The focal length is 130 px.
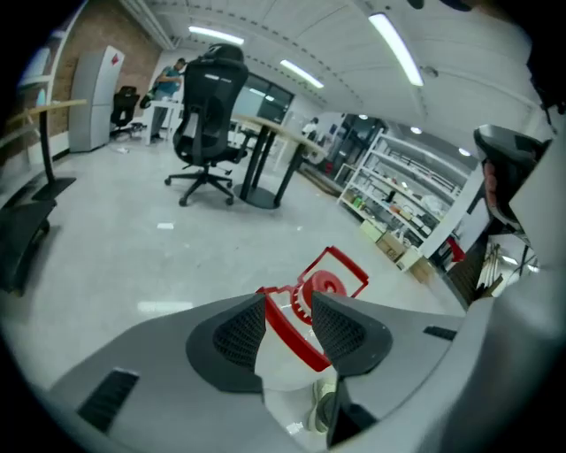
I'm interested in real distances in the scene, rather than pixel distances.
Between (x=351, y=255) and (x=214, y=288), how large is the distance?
1342 millimetres

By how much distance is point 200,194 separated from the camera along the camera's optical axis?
1103 millimetres

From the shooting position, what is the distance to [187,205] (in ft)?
2.986

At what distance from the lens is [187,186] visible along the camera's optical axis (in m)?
1.117

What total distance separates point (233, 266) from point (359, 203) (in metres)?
2.955

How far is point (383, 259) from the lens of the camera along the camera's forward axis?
1697 millimetres

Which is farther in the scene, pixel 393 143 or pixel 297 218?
pixel 393 143

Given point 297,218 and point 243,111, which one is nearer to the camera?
point 297,218

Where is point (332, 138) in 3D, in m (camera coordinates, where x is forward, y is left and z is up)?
(5.188, -2.073, 3.988)

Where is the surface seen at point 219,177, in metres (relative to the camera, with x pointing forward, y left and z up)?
(1.251, 0.694, 0.514)

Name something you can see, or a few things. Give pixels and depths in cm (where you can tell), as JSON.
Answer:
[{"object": "office chair", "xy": [207, 116], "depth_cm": 66.7}, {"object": "red handle", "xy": [296, 333]}, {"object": "round table", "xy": [265, 132], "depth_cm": 101.0}]

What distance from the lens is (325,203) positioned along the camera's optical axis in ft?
8.662

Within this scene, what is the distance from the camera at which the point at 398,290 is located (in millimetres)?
1211

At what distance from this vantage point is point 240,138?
420.4 centimetres

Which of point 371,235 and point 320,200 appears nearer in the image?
point 371,235

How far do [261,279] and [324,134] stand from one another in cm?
623.6

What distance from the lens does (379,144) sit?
6543 mm

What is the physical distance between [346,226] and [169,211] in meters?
2.213
